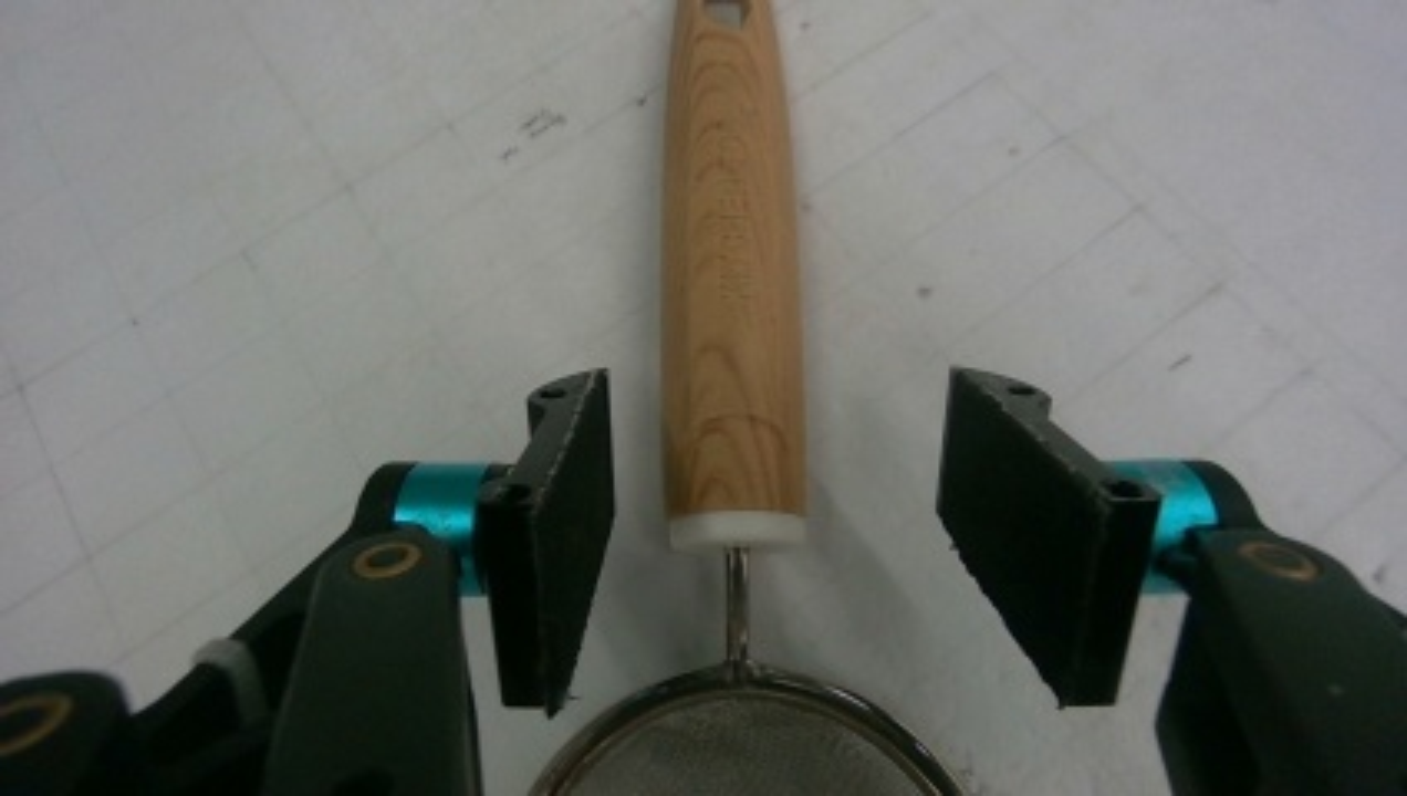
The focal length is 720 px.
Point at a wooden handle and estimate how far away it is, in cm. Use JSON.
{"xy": [735, 422], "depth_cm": 10.4}
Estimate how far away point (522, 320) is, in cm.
13.5
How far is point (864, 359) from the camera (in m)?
0.128
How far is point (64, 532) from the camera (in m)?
0.129
